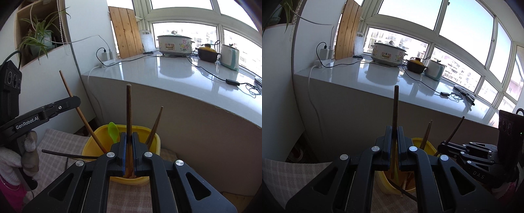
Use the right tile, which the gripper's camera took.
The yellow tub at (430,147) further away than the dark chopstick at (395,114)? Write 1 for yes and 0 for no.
1

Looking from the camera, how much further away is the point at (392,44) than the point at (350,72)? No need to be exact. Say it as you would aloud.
twenty-six centimetres

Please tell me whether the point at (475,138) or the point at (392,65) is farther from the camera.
the point at (392,65)

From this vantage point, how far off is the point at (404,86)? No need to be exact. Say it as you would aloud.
forty-one centimetres

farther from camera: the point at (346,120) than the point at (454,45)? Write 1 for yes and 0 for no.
0

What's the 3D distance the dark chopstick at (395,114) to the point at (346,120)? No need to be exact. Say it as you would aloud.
twenty-seven centimetres

